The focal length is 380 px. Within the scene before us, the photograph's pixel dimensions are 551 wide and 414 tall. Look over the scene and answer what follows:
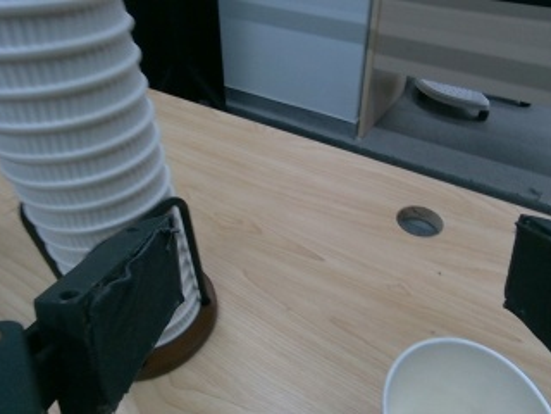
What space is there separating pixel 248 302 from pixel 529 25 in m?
1.302

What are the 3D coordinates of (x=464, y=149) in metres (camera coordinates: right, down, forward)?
(0.824, -0.252, 1.561)

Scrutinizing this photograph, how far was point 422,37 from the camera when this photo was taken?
1.298 m

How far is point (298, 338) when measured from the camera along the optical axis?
0.292m

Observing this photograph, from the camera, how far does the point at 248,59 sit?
175.6cm

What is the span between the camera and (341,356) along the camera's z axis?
0.279m

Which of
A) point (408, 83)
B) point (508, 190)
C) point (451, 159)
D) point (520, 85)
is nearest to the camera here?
point (520, 85)

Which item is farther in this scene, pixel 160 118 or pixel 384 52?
pixel 384 52

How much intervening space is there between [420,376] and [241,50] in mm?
1773

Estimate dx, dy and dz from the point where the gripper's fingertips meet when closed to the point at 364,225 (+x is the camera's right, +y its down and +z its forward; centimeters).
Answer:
(7.4, 1.2, 27.4)

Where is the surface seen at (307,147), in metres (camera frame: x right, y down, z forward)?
(0.045, -0.081, 0.508)

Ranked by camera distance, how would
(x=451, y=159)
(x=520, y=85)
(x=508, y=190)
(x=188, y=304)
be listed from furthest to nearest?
(x=451, y=159) → (x=508, y=190) → (x=520, y=85) → (x=188, y=304)

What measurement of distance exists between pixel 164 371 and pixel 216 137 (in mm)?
342

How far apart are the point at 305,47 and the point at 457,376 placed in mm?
1558

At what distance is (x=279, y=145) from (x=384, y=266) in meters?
0.240

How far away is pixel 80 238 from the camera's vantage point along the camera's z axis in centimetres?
20.2

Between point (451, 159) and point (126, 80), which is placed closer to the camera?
point (126, 80)

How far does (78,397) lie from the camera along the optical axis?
64 millimetres

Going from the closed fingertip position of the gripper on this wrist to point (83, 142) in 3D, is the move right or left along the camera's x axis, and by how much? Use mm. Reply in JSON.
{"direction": "left", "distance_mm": 104}

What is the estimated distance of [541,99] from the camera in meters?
1.175

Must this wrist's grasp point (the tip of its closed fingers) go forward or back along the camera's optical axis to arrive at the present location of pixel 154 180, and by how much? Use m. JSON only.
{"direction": "forward", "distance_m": 0.100}

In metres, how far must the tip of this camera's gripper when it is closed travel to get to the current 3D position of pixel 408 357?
0.111

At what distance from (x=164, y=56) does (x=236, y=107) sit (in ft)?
1.644

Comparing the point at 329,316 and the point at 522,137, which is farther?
the point at 522,137

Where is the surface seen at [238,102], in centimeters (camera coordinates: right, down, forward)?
(-18.2, -52.8, 191.8)

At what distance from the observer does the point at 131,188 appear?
19.9 cm

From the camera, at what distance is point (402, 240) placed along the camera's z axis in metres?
0.367
